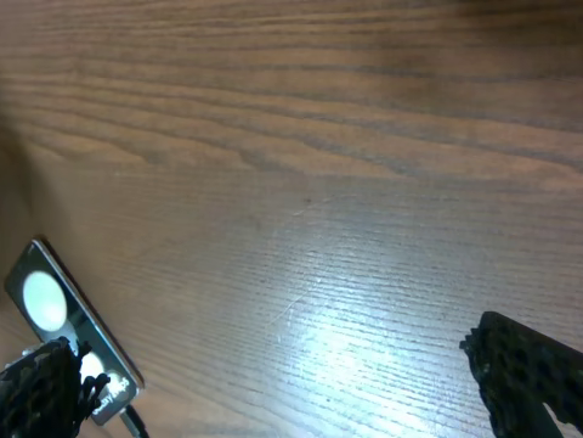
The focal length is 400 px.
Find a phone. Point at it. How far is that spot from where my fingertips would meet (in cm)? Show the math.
Where the fingertips would meet: pixel (260, 362), depth ≈ 9.5 cm
Phone: pixel (41, 287), depth ≈ 34.8 cm
Ahead = object depth - fingertip depth = 34.8 - 9.5 = 25.3 cm
Right of the fingertips ≈ -19.4 cm
Down from the fingertips ≈ 2.8 cm
Distance = sqrt(ahead^2 + right^2 + down^2) = sqrt(25.3^2 + (-19.4)^2 + 2.8^2) = 32.0 cm
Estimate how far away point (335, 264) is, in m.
0.242
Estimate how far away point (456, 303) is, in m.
0.216
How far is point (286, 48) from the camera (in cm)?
23.9
